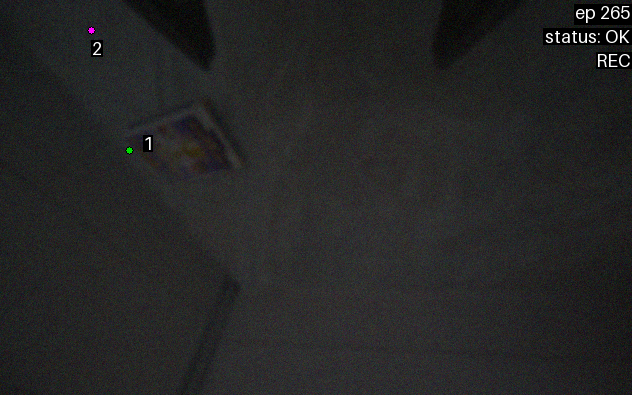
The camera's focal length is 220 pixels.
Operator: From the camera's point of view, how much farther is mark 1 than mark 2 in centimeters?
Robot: Just about 7.3 cm.
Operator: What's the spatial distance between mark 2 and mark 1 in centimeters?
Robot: ~10.7 cm
